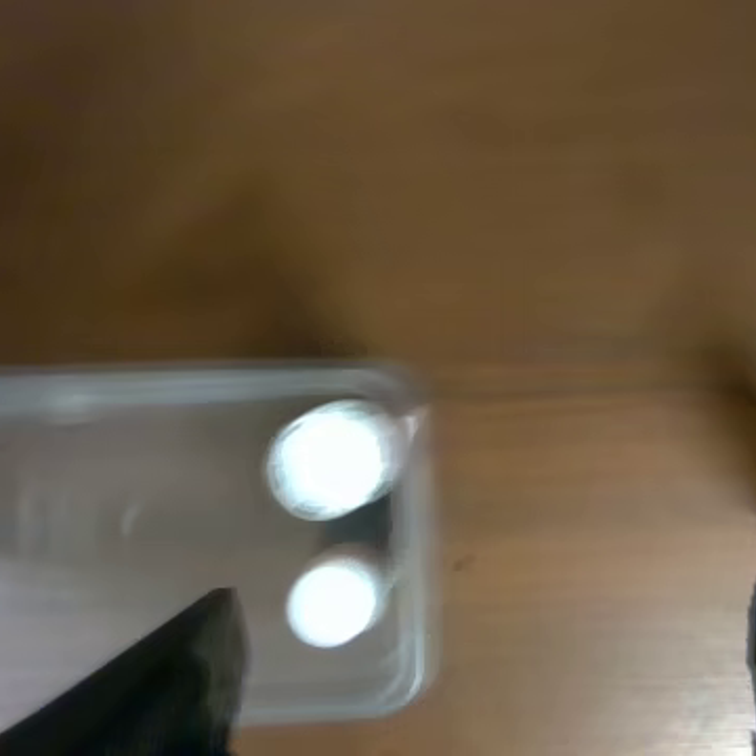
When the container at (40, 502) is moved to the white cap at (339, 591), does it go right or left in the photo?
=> Right
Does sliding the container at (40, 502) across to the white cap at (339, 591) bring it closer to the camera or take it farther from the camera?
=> Closer
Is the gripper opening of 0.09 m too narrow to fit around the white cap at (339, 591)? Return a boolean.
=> False
